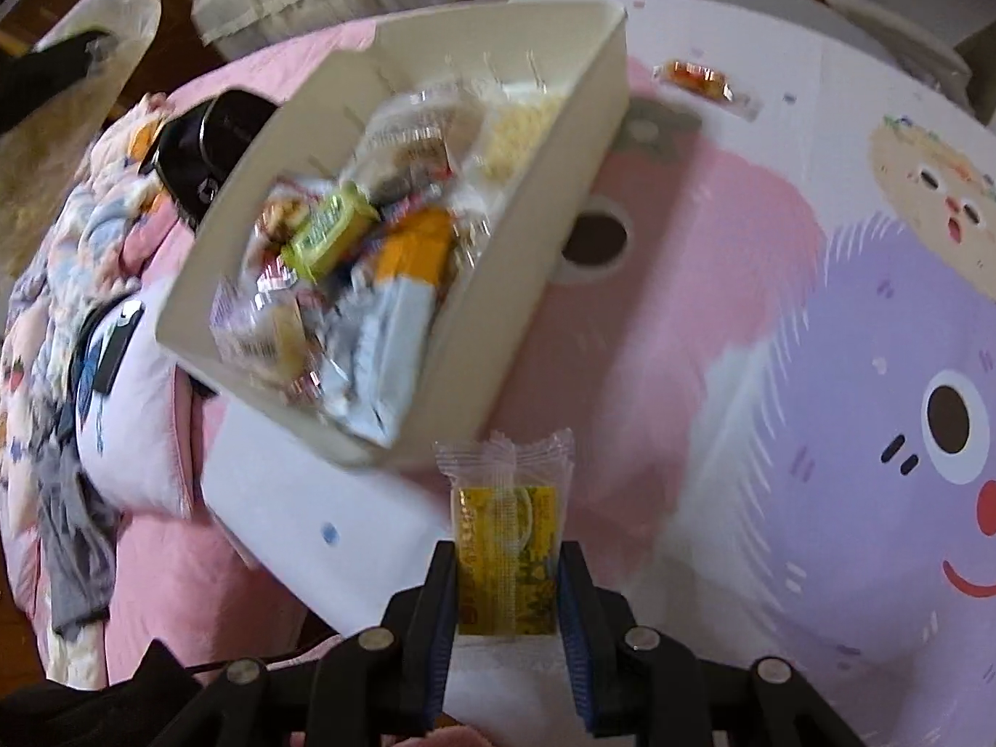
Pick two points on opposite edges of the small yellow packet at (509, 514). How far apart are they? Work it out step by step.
True size ≈ 5.8 cm
Edge pixels: (504, 438), (519, 636)
Apparent size = √((519 − 504)² + (636 − 438)²) = 199 px
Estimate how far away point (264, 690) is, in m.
0.06
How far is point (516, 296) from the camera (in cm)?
20.6
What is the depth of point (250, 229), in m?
0.27
